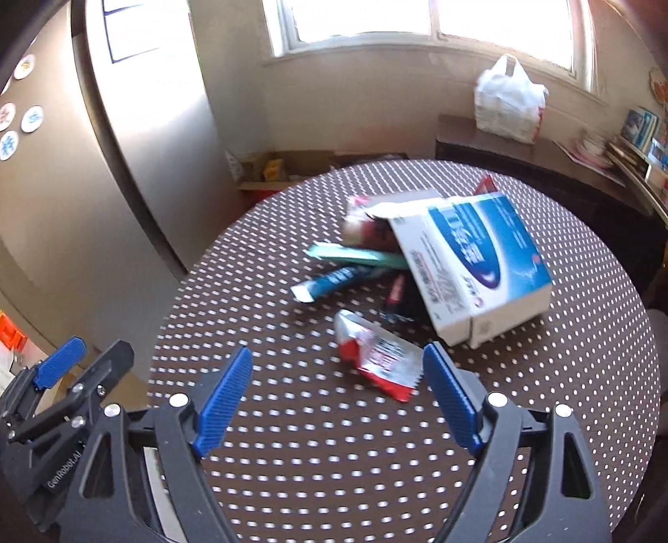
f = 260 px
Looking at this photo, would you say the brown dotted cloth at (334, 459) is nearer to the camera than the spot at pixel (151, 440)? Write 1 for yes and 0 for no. 0
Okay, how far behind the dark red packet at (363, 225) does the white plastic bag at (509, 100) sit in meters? Approx. 0.316 metres
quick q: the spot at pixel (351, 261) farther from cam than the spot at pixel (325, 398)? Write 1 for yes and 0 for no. 1
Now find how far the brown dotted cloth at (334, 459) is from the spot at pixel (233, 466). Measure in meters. Approx. 0.062 metres
